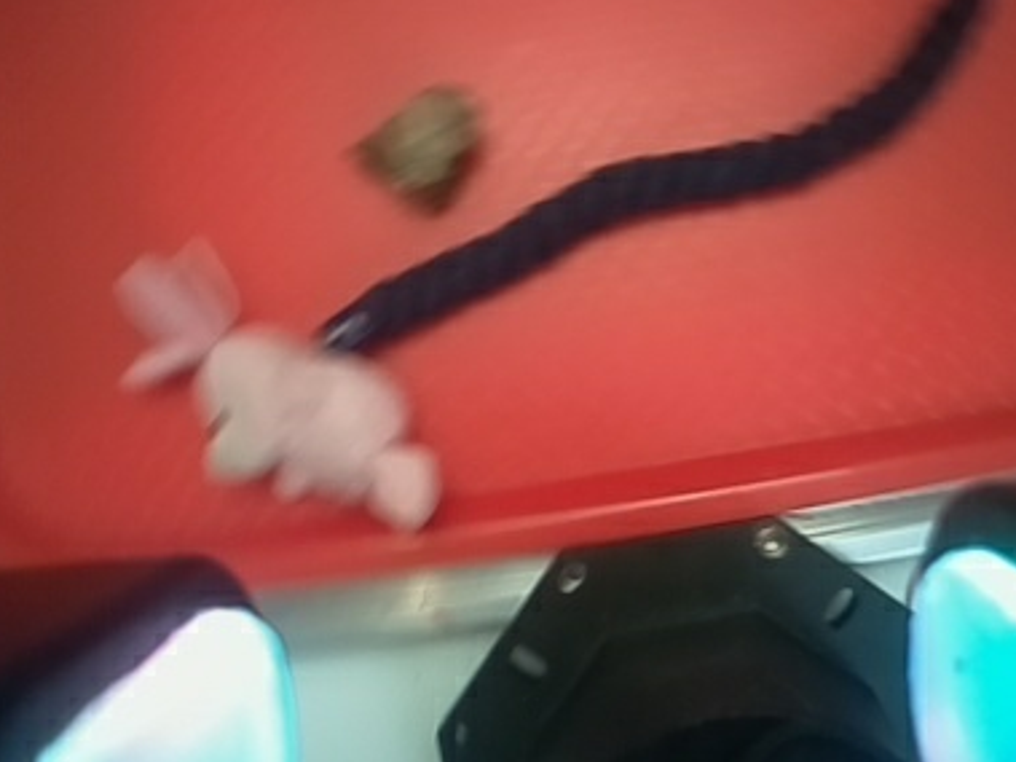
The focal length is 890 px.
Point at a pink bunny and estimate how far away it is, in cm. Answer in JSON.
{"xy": [293, 409], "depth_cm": 26.8}
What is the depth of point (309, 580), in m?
0.268
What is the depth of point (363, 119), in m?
0.290
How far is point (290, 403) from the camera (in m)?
0.268
